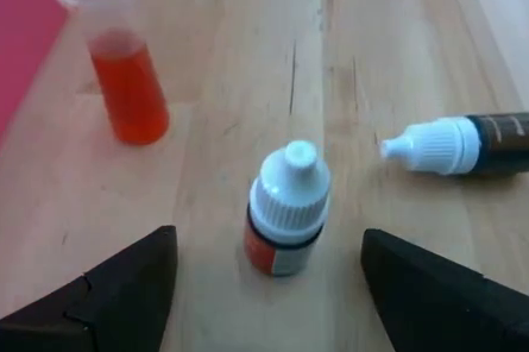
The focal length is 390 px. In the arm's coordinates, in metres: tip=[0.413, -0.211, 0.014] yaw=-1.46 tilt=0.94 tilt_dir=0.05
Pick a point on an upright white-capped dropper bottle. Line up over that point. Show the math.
Upright white-capped dropper bottle: pixel (287, 212)
Where the gripper would land: (271, 244)
Offset right in the picture ≈ -0.003 m
Offset up in the picture ≈ -0.008 m (as if seen from straight overhead; perspective puts the point's pixel above the landing spot)
Picture right, in the arm's axes = (cos(yaw), sin(yaw)) = (cos(-1.46), sin(-1.46)) = (0.111, -0.994)
Picture up, in the arm's axes = (-sin(yaw), cos(yaw)) = (0.994, 0.111)
Move = offset right · picture right + offset up · picture up = -0.003 · (0.111, -0.994) + (-0.008) · (0.994, 0.111) = (-0.008, 0.002) m
New position = tip + move = (0.413, -0.211) + (-0.008, 0.002) = (0.405, -0.209) m
Distance to move = √((-0.008)² + 0.002²) = 0.008 m
Already lined up (within 0.02 m)? 0.008 < 0.02, so yes
